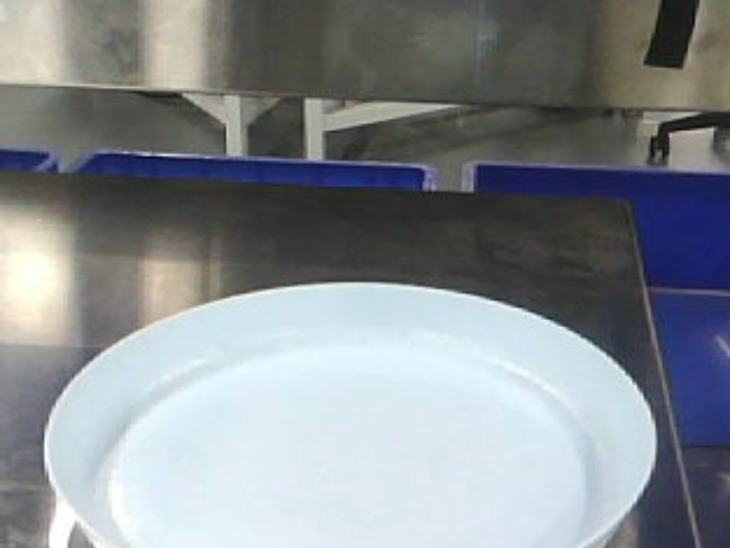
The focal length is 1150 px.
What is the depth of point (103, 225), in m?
0.545
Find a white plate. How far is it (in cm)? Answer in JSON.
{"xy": [395, 439], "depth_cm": 38.2}
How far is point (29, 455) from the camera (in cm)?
37.4
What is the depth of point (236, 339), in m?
0.424
